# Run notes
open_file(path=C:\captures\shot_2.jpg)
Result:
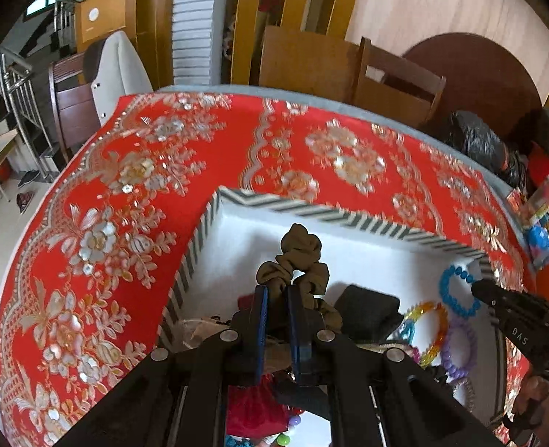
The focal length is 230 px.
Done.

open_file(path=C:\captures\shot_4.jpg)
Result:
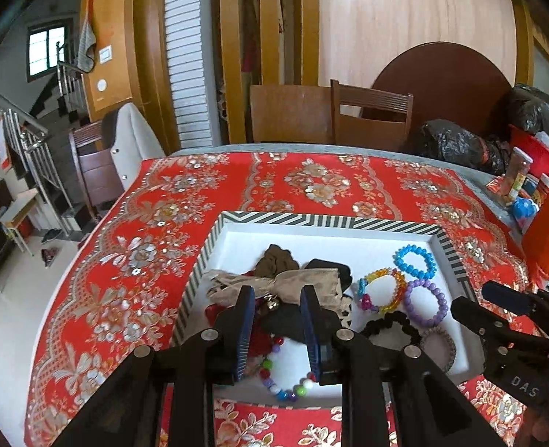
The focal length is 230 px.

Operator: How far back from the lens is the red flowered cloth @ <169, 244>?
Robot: 31.3 cm or so.
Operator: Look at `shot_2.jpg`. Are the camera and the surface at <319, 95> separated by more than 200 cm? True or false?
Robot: false
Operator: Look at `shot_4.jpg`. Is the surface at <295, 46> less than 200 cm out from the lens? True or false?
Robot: true
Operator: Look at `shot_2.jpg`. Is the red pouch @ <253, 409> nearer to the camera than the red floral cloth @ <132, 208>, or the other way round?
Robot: The red pouch is nearer the lens.
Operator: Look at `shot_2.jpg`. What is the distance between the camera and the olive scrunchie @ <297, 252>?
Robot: The olive scrunchie @ <297, 252> sits about 13.6 cm away.
